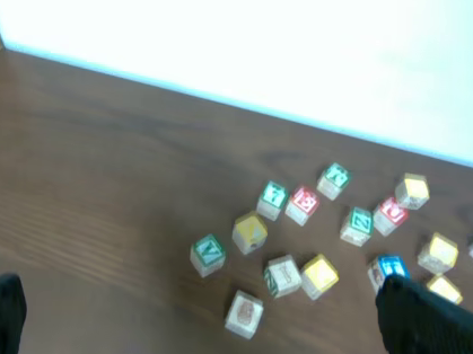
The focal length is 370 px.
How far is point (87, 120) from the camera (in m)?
0.576
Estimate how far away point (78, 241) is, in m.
0.449
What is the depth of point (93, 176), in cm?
51.1
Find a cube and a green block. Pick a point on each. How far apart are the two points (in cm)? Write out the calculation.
Cube: at (320, 274), depth: about 41.8 cm
Green block: at (209, 249), depth: about 42.5 cm
Offset in the image plane: about 12.9 cm
Depth offset = 42.5 - 41.8 = 0.7 cm
Total distance = sqrt(offset in the image plane^2 + depth offset^2) = sqrt(12.9^2 + 0.7^2) = 12.9 cm
